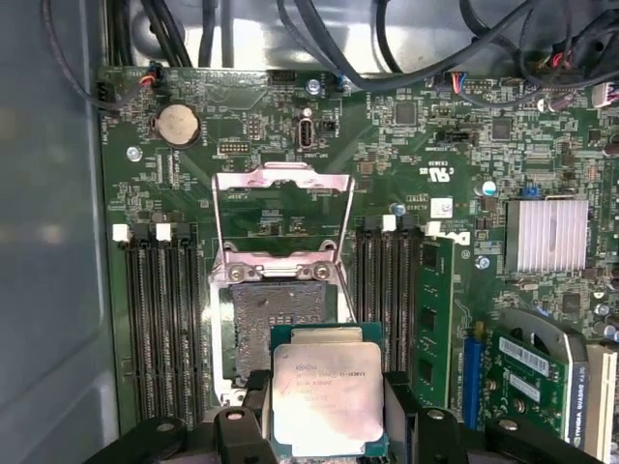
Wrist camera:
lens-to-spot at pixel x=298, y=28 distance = 21.5 cm.
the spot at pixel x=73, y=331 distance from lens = 16.9 cm.
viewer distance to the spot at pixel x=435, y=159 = 21.9 cm.
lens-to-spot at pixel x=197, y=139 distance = 20.2 cm.
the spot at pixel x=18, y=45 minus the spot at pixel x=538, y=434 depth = 3.5 cm.
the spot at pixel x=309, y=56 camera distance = 21.7 cm.
